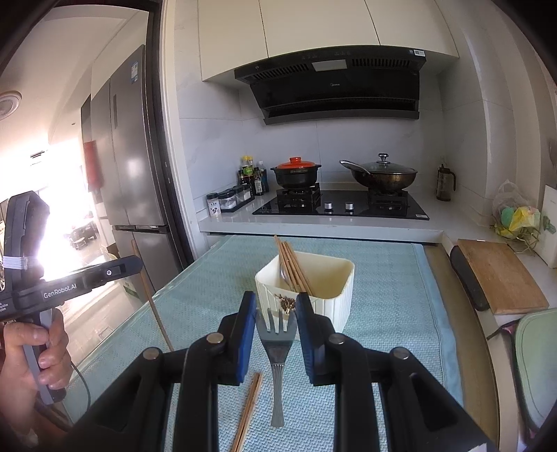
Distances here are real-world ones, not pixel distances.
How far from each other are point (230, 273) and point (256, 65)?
896mm

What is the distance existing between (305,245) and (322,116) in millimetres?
746

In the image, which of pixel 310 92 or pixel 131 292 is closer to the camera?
pixel 310 92

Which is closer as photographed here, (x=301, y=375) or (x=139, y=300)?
(x=301, y=375)

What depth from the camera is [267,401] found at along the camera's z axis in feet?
0.876

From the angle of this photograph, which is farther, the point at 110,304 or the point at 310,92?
the point at 110,304

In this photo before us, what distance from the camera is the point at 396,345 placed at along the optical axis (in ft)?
1.037

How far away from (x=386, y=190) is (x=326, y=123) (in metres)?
0.560

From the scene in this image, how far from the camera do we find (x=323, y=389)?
27.3 cm

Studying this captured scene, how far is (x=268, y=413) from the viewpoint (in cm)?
24.5

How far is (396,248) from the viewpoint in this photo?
0.615 meters

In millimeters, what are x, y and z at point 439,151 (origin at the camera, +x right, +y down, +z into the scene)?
(919, -499, 858)

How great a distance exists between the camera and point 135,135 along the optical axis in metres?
0.820

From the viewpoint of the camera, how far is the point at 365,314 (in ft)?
1.342

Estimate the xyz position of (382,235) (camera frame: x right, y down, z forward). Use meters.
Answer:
(0.362, -0.019, 0.661)

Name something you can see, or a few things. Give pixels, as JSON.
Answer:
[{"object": "fork", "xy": [277, 343]}, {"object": "cream utensil holder", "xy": [332, 296]}]

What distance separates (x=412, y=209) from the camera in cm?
75.4

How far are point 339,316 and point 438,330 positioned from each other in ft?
0.765
